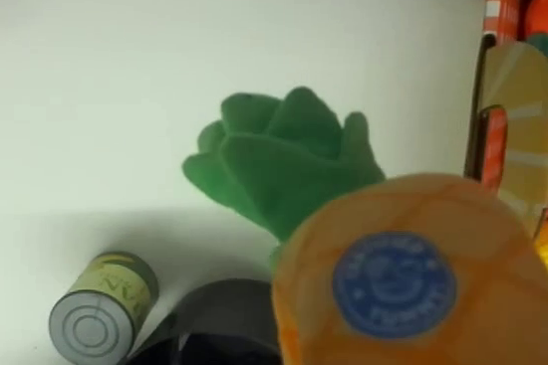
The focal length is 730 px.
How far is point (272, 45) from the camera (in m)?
0.366
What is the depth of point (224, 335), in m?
0.332
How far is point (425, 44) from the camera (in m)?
0.361
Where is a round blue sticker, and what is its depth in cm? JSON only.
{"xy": [393, 273], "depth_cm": 12.9}
